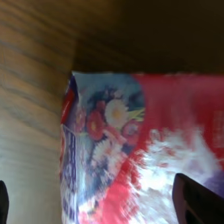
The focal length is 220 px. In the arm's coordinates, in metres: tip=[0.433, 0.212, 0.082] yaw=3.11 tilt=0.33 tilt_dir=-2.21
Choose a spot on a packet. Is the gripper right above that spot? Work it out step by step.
Packet: at (152, 144)
Where the gripper would land: (74, 169)
Offset right in the image ≈ 0.045 m
Offset up in the image ≈ 0.015 m
Image right, in the arm's axes = (cos(yaw), sin(yaw)) = (cos(3.11), sin(3.11)) = (-1.000, 0.032)
Image up, in the arm's axes = (-sin(yaw), cos(yaw)) = (-0.032, -1.000)
Move = offset right * image right + offset up * image up = 0.045 * (-1.000, 0.032) + 0.015 * (-0.032, -1.000) = (-0.045, -0.014) m
New position = tip + move = (0.433, 0.212) + (-0.045, -0.014) = (0.388, 0.198) m
Distance to move = sqrt((-0.045)^2 + (-0.014)^2) = 0.047 m
Lined up (within 0.02 m)? 0.047 >= 0.02, so no
